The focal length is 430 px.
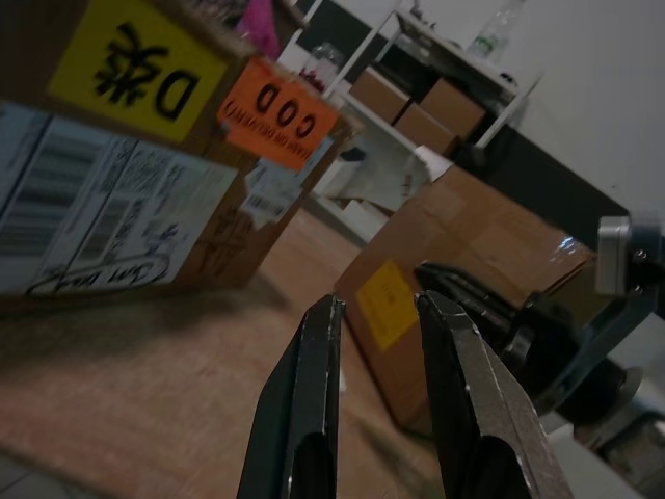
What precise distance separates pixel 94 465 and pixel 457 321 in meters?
0.18

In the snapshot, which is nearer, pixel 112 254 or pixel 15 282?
pixel 15 282

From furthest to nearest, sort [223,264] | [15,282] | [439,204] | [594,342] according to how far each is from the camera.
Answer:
[439,204] → [223,264] → [594,342] → [15,282]

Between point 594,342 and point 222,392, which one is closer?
point 594,342

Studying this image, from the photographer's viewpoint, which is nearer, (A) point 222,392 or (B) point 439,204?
(A) point 222,392

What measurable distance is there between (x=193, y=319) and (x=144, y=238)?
3.27 inches

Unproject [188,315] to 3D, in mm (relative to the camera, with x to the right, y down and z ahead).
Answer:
(-108, 52, 305)

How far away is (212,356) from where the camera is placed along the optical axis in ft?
0.93

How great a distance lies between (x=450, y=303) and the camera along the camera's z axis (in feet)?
0.32

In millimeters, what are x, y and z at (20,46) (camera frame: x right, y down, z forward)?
(-106, -66, 140)

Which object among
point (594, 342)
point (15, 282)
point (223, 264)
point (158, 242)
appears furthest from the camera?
point (223, 264)

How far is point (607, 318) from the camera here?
0.22 metres

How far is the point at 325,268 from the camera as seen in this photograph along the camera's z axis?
1.984ft

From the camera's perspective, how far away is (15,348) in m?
0.20

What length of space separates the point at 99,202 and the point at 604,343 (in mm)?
271

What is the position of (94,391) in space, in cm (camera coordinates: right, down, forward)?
(-12.1, 7.4, 20.7)

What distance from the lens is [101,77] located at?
0.548 feet

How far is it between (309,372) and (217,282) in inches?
11.43

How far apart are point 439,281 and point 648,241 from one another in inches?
4.72

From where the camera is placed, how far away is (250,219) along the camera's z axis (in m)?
0.33

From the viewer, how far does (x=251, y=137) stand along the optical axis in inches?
10.65

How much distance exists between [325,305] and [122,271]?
0.639ft

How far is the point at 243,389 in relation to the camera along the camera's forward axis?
0.911 feet
